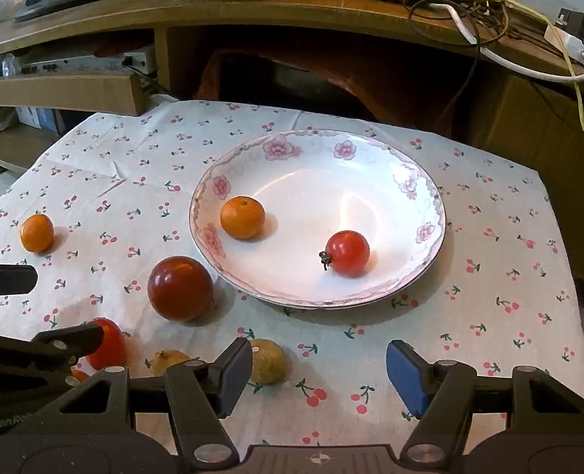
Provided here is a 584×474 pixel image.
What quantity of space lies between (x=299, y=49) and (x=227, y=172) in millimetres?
242

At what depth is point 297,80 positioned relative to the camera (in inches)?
17.84

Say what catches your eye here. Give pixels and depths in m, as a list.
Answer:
- small red tomato (347, 252): 0.224 m
- brownish fruit (267, 360): 0.185 m
- white flowered plate (314, 178): 0.303 m
- large dark red tomato (180, 288): 0.204 m
- wooden TV stand (270, 12): 0.315 m

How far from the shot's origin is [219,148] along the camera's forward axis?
35.4 cm

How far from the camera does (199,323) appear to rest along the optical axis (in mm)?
223

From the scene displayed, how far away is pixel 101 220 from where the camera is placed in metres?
0.29

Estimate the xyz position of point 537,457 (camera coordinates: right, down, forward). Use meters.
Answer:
(0.043, 0.038, 0.044)

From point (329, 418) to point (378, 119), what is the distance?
33.8 centimetres

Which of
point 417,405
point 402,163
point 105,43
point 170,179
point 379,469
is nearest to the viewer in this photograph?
point 379,469

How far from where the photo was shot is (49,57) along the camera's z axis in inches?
18.02

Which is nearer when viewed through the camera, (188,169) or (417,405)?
(417,405)

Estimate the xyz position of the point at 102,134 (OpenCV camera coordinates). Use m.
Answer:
(-0.230, -0.125, 0.385)

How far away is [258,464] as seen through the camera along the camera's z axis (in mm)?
52

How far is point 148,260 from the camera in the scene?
0.845ft

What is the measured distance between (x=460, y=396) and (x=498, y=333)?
0.17 meters

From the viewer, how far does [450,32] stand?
28.8 cm

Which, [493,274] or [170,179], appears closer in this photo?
[493,274]

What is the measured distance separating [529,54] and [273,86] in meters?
0.33
